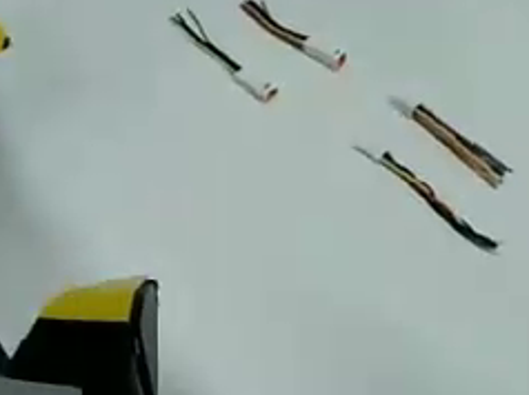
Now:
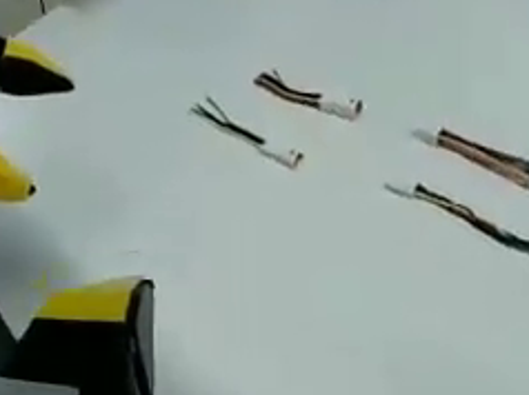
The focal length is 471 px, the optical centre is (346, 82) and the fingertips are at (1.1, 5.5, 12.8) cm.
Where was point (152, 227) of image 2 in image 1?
[107, 129]
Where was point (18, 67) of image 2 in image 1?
out of view
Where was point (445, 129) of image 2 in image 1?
[422, 105]
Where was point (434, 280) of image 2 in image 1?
[387, 252]
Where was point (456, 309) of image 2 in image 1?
[404, 287]
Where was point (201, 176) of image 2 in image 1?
[167, 88]
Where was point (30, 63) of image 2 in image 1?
out of view
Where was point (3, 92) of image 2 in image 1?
out of view
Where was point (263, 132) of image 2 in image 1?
[240, 58]
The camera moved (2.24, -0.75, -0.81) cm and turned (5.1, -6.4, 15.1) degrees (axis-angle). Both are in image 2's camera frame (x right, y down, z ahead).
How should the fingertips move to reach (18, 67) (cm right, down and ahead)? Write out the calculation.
Same point in image 1: out of view, so can't triangulate
Depth by eye ≈ 22.0 cm
Right of the camera ≈ -18.7 cm
Down from the camera ≈ -0.9 cm
From the fingertips = (right, down, depth) − fingertips = (-18.7, -0.9, 22.0) − (1.1, 5.5, 12.8) = (-19.8, -6.4, 9.2) cm
If I closed now, would that point be between the fingertips? no
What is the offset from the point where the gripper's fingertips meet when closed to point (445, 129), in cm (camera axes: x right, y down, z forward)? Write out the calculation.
Same point in image 1: (422, 105)
Lens distortion: small
Without the rotation = (422, 105) rotated by (-5.1, 6.4, -15.1) degrees = (486, 120)
Shift in x = 486 − 445 = 41 px
Pixels from centre = 486 − 346 = 140 px
Depth = (focal length × move right − pixels from centre × move ahead) / shift = (471 × 2.24 − 140 × (-0.81)) / 41 = (1055.04 − (-113.4)) / 41 = 1168.44 / 41 = 28.5 cm
Right of the camera = (x − centre x) × depth / focal length = (445 − 346) × 28.5 / 471 = 6.0 cm
Down from the camera = (y − centre y) × depth / focal length = (129 − 82) × 28.5 / 471 = 2.8 cm
From the fingertips = (right, down, depth) − fingertips = (6.0, 2.8, 28.5) − (1.1, 5.5, 12.8) = (4.9, -2.7, 15.7) cm
If I closed now, would that point be between the fingertips? no
